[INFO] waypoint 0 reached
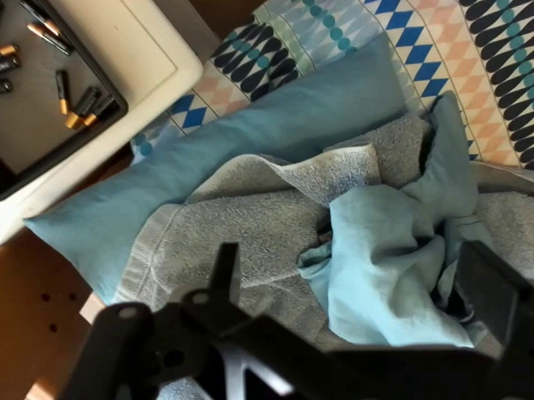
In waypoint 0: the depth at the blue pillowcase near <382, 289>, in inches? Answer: 15.1in.
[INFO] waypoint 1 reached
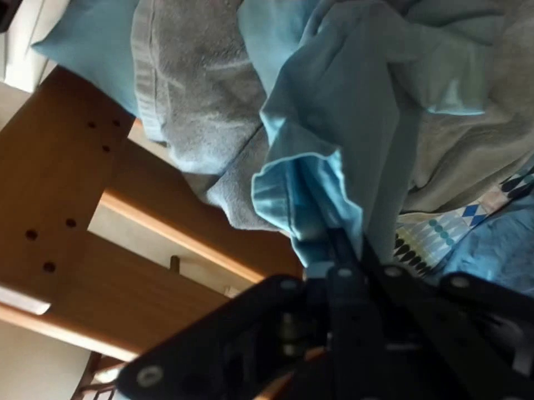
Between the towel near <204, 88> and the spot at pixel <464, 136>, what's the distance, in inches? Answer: 16.4in.
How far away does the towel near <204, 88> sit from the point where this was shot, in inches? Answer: 17.8in.
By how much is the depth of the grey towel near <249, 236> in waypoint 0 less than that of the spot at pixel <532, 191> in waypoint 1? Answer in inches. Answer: 14.6in.
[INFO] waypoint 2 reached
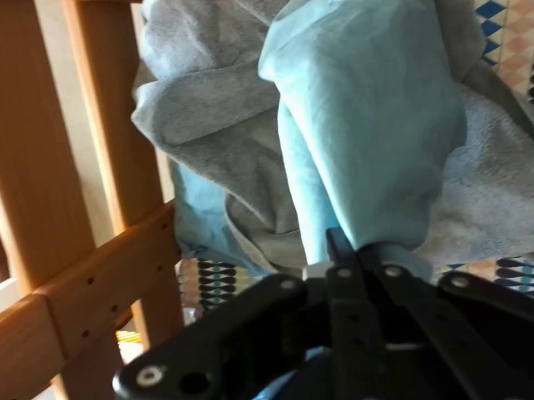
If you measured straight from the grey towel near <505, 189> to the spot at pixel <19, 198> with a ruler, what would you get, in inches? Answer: 27.7in.
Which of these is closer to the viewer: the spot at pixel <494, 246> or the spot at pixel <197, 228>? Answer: The spot at pixel <494, 246>.
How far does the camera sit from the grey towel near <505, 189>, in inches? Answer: 23.9in.
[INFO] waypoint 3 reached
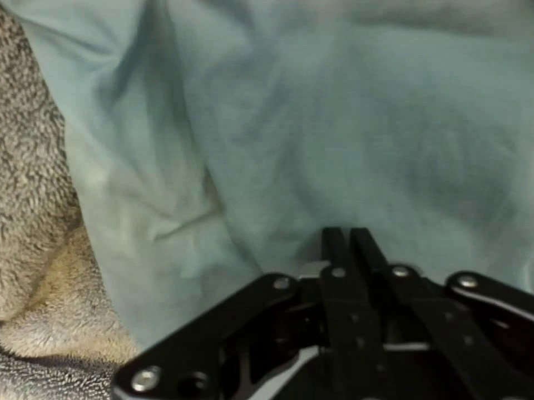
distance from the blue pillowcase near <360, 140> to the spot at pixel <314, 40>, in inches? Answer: 1.6in.
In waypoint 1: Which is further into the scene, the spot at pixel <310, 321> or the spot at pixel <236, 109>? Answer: The spot at pixel <236, 109>.
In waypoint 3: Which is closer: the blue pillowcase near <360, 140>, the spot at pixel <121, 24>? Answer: The spot at pixel <121, 24>.
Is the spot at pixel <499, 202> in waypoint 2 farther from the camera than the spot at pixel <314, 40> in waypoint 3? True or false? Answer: True.
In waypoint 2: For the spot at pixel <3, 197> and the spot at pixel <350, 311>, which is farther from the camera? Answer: The spot at pixel <3, 197>.
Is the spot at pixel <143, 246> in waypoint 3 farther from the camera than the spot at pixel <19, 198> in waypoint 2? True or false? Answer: False.
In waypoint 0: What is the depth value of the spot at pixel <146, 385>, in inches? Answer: 4.3in.
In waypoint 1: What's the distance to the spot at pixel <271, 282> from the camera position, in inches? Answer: 4.7in.
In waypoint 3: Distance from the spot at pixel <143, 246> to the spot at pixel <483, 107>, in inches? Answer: 5.3in.
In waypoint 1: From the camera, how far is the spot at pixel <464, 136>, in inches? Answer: 24.8in.
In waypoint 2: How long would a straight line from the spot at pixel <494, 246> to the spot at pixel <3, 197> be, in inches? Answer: 29.2in.
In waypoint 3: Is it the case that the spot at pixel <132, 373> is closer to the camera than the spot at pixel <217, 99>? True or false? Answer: True.
